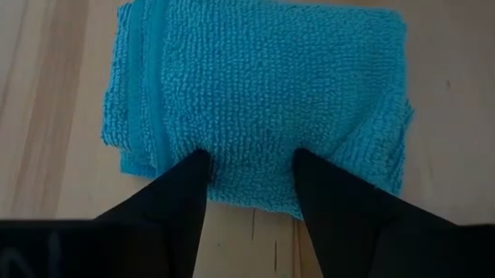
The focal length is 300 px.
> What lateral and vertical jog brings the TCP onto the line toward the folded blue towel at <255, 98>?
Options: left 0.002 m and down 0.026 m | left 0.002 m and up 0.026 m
left 0.002 m and up 0.026 m
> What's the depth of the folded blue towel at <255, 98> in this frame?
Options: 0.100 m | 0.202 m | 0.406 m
0.100 m
